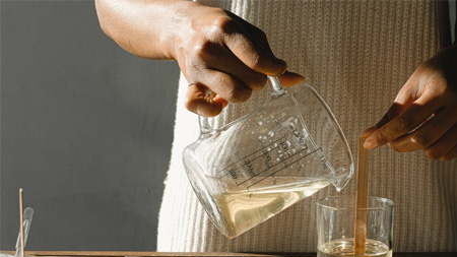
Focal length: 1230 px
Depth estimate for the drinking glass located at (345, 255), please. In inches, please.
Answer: 43.1
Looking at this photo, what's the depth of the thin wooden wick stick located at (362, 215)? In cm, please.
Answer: 110.2
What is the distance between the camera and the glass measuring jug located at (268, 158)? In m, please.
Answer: 1.032
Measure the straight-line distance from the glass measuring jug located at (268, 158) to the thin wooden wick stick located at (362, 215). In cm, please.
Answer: 11.8
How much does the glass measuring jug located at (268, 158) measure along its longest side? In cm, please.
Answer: 13.3
